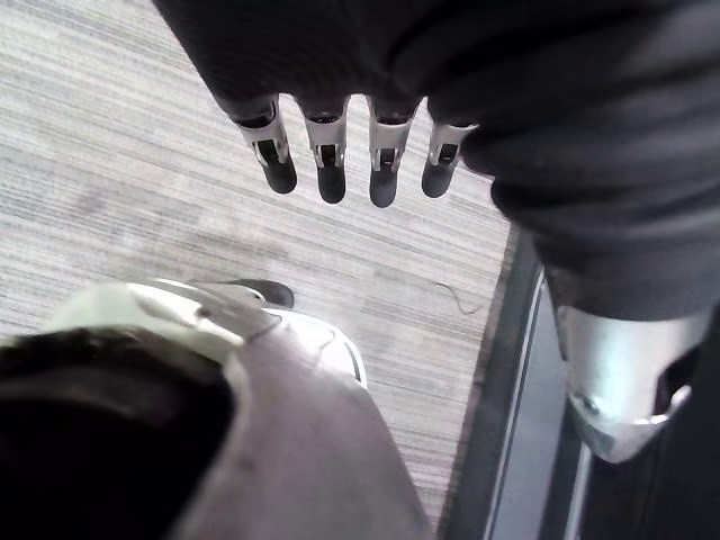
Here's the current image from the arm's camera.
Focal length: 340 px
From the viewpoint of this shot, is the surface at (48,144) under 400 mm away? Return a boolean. false
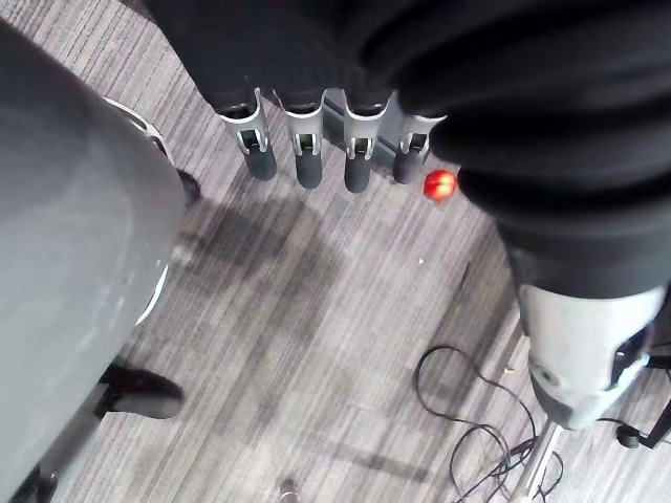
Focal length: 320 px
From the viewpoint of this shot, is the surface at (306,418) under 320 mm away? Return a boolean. false
